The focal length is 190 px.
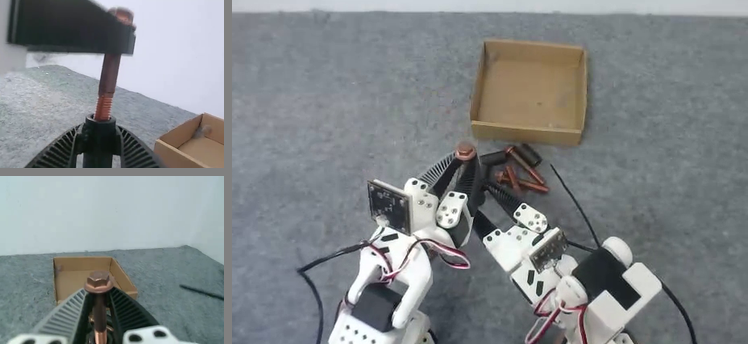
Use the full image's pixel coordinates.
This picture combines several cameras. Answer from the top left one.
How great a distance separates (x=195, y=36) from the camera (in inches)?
16.97

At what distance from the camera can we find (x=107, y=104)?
0.12m

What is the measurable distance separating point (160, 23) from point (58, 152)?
446mm

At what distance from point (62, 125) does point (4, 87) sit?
23.3cm

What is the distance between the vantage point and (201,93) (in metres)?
0.44

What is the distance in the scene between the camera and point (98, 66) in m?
0.62

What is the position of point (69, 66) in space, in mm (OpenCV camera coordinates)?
(-151, -63, 704)

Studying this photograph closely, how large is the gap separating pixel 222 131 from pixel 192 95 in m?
0.14

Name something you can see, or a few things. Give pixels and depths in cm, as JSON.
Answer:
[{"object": "black sleeve", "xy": [98, 150], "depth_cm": 11.1}]

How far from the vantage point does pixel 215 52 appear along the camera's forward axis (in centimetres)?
41.2

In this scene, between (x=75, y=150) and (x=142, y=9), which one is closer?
(x=75, y=150)

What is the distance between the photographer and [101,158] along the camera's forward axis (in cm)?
11.3

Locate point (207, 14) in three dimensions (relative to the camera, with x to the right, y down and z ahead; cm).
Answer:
(19.9, -14.4, 41.0)

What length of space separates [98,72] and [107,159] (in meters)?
0.52

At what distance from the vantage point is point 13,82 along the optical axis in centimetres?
51.2

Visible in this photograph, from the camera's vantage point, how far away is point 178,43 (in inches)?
17.92

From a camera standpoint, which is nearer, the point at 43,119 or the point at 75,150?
the point at 75,150

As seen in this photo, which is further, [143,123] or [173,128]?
[143,123]
